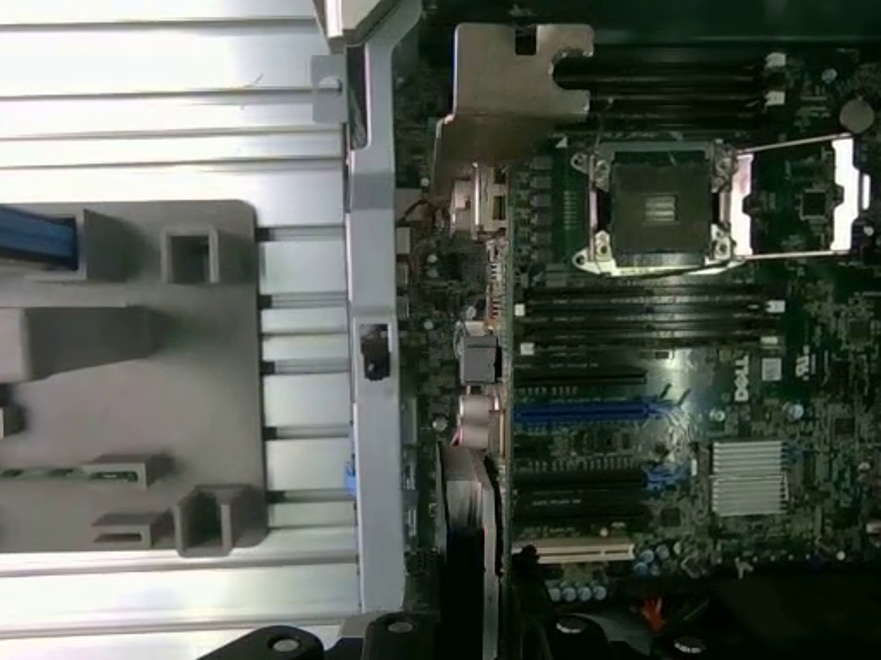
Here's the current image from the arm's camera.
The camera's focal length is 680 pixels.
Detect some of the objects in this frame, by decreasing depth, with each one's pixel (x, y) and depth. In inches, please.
1. blue plastic part: [657, 478]; 15.6 in
2. blue plastic part: [635, 410]; 15.6 in

